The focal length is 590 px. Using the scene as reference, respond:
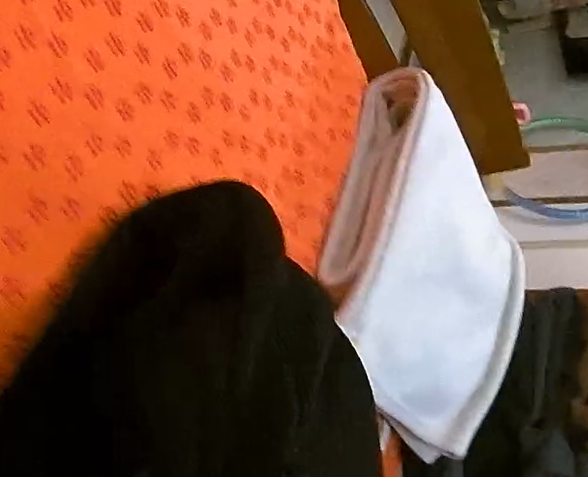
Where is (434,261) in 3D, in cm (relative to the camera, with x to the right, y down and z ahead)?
(10.9, 1.6, 45.6)

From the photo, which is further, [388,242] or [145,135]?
[388,242]

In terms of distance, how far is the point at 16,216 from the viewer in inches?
8.16

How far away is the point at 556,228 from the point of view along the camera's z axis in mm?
2756

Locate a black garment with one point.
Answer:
(200,335)

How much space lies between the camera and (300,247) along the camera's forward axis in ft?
1.30

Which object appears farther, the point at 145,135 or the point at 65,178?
the point at 145,135

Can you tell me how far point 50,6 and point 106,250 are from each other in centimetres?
11.0

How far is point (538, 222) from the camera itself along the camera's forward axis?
9.251ft

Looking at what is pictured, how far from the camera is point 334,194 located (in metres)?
0.45

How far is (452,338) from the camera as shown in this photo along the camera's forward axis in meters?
0.49

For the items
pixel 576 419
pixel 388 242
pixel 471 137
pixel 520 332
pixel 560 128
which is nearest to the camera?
pixel 388 242

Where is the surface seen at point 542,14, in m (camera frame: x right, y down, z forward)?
(1.940, -1.781, 4.133)

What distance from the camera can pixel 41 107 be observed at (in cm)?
22.2

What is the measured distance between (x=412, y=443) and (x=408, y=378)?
0.10 m

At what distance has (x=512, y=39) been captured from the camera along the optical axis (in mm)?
4174

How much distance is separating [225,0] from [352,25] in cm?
30.6

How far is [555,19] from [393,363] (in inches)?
178.46

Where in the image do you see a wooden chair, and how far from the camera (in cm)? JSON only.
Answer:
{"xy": [423, 9], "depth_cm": 60.3}
